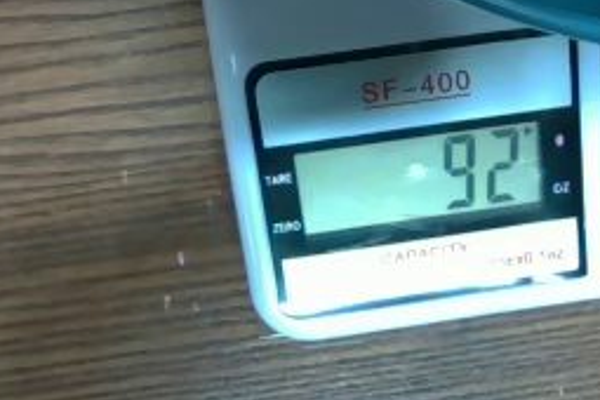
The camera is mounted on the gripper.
What's the actual width across the display seen at (438, 175), in cm?
=> 1.8cm.
Where along the depth axis is the scale seen at (490, 165), counting from the camera, in cm?
=> 16.3cm.
From the image, estimate how long the display seen at (438, 175) really is. Measure in cm.
=> 5.1cm.
Looking at this photo, what's the depth of the display seen at (438, 175), in cm?
=> 16.2cm.
